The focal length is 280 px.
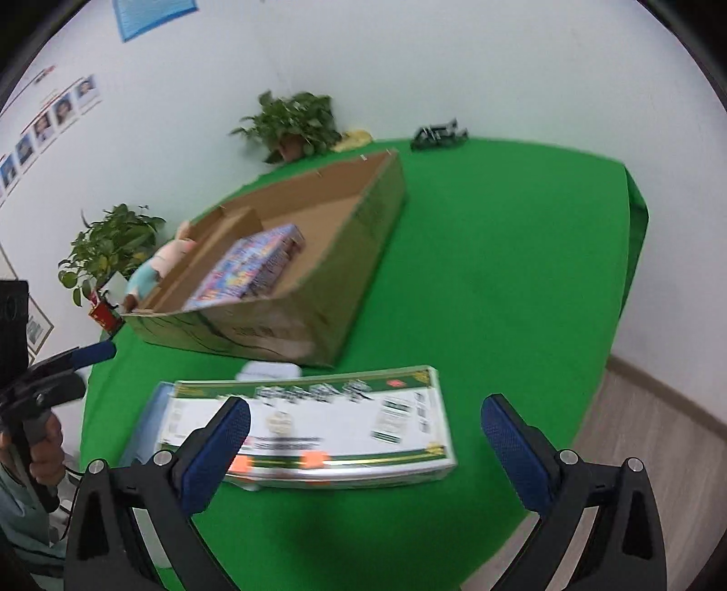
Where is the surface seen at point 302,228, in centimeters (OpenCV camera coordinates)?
(-10.0, -14.4, 46.8)

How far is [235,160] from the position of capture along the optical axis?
1.10 m

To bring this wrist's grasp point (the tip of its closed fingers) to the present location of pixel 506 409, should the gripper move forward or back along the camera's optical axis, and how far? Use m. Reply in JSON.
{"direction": "back", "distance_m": 0.036}

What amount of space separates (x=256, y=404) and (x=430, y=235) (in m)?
0.28

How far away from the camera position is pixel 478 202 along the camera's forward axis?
1.227ft

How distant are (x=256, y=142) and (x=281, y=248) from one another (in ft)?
3.66

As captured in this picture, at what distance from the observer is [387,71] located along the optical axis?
27.30 inches

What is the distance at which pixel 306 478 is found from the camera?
0.451 feet

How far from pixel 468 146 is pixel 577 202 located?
426 millimetres

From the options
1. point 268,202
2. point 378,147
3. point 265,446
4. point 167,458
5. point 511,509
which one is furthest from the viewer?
point 378,147

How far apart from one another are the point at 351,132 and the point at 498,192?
0.91m

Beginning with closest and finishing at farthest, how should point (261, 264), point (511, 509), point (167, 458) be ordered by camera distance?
point (167, 458) → point (511, 509) → point (261, 264)

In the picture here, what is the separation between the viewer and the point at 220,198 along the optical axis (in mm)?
1151

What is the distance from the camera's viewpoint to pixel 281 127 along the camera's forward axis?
3.195ft

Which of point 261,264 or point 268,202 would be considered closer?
point 261,264

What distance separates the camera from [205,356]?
311mm

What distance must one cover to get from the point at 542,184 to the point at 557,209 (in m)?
0.10

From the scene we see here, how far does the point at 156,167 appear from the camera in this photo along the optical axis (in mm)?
878

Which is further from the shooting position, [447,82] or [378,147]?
[378,147]

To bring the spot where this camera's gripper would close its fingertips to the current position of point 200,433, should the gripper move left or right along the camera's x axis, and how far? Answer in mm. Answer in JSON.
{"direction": "left", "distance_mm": 56}

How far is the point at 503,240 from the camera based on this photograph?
29.2 centimetres

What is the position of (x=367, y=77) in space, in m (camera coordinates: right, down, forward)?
(0.027, -0.861, 0.764)

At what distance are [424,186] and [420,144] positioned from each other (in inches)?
13.31

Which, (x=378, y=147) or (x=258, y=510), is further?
(x=378, y=147)

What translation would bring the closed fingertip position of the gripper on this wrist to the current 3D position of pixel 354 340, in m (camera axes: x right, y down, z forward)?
(-0.006, -0.010, 0.124)

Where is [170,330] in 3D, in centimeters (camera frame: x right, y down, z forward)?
(-24.4, 2.5, 30.1)

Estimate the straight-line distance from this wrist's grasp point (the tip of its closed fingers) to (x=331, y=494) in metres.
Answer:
0.09
